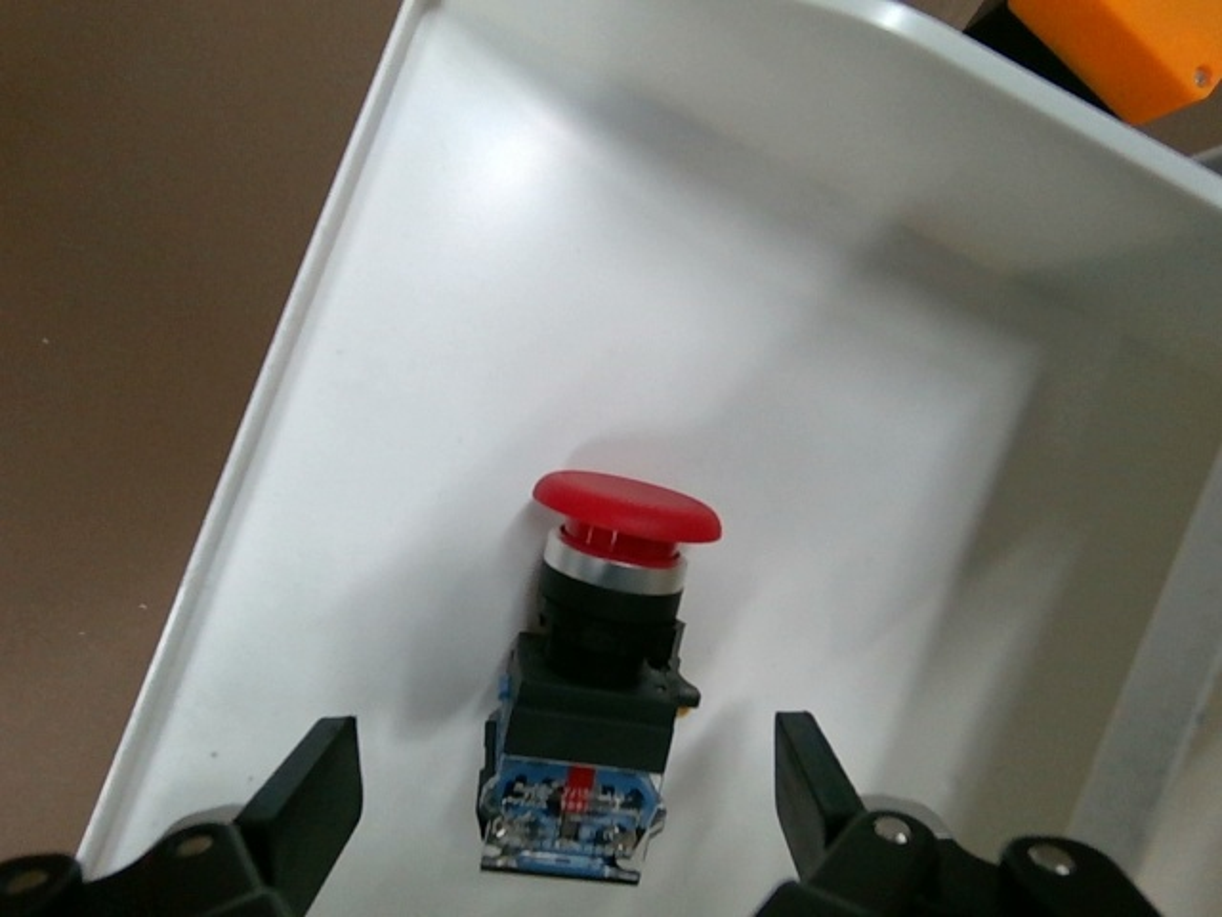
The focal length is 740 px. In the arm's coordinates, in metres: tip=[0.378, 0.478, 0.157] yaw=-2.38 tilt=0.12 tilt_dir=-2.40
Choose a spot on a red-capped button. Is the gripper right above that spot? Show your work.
Red-capped button: pixel (596, 652)
Spot straight below the gripper: (566, 730)
Error right in the picture ≈ 0.005 m
Error up in the picture ≈ 0.026 m
Picture right, in the arm's axes = (cos(yaw), sin(yaw)) = (cos(-2.38), sin(-2.38)) = (-0.724, -0.690)
Picture up, in the arm's axes = (-sin(yaw), cos(yaw)) = (0.690, -0.724)
Move = error right × picture right + error up × picture up = 0.005 × (-0.724, -0.690) + 0.026 × (0.690, -0.724) = (0.014, -0.022) m
Target = tip + move = (0.378, 0.478) + (0.014, -0.022) = (0.392, 0.456) m
Distance to move = √(0.014² + (-0.022)²) = 0.026 m
Lined up (within 0.02 m)? 0.026 ≥ 0.02, so no
